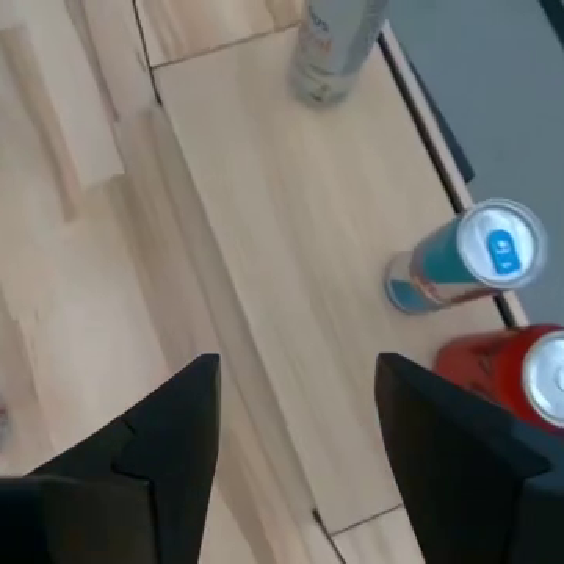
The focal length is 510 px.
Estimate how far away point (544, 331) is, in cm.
29.6
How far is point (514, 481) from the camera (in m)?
0.06
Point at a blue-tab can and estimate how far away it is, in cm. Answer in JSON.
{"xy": [477, 259], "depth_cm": 28.4}
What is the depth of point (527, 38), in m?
1.46
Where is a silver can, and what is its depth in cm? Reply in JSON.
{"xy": [342, 22], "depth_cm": 32.5}
